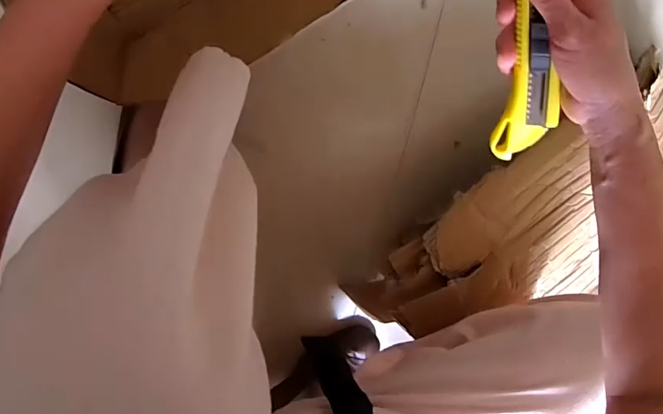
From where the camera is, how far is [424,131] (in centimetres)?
54.4

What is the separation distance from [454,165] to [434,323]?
0.190 m

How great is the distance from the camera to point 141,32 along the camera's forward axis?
381 mm

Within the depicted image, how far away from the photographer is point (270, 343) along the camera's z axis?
0.660 metres

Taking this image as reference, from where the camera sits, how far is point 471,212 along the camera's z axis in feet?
1.629

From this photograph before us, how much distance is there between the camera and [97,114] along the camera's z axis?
0.442 metres

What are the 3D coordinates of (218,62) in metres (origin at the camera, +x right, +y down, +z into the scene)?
(-0.073, -0.093, 0.294)

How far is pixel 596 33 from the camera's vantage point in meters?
0.228

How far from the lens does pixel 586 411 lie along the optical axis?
1.227 feet

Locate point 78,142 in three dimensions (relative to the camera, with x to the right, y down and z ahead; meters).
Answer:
(-0.263, -0.061, 0.446)

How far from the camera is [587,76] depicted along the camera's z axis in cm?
23.8

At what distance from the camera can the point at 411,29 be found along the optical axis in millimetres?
493

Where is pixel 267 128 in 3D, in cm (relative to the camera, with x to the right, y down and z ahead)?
(-7.1, -8.8, 52.9)

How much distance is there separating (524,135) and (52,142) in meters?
0.443
